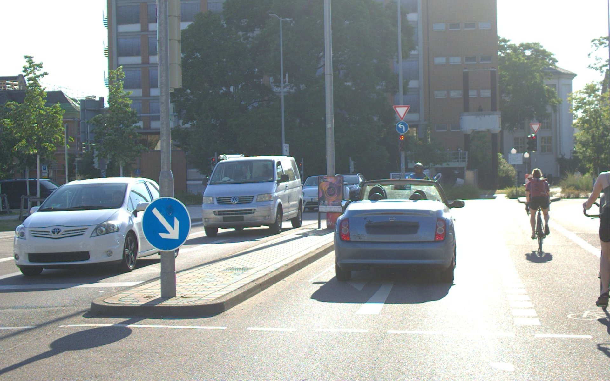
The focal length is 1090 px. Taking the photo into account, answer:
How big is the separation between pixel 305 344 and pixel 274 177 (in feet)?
57.5

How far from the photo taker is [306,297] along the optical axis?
44.1 feet

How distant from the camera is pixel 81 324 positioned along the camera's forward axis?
36.2 ft

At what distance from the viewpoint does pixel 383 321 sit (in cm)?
1115

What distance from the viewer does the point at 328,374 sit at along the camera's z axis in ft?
27.6

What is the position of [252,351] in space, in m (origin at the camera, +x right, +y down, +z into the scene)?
(-0.44, 1.41, 9.36)

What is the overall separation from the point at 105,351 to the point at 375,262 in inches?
219

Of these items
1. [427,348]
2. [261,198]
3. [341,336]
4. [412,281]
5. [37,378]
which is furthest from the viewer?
[261,198]

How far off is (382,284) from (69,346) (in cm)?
588

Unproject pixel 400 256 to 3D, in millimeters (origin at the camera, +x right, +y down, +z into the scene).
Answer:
(1262, 895, 14137)

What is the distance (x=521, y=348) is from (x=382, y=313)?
101 inches

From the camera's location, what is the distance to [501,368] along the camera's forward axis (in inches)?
336

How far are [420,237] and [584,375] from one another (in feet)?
19.3

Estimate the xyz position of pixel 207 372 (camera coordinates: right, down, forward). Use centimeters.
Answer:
(-73, 143, 840)

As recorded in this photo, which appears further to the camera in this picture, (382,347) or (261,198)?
(261,198)

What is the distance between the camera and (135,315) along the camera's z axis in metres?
11.6

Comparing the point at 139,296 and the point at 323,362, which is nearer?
the point at 323,362

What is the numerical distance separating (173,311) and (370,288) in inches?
142

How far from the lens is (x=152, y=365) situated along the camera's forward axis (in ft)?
28.4

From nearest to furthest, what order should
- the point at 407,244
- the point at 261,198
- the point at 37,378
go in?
the point at 37,378 → the point at 407,244 → the point at 261,198

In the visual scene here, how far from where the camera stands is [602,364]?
8762mm

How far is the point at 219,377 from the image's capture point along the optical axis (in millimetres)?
8282

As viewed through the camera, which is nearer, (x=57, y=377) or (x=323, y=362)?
(x=57, y=377)
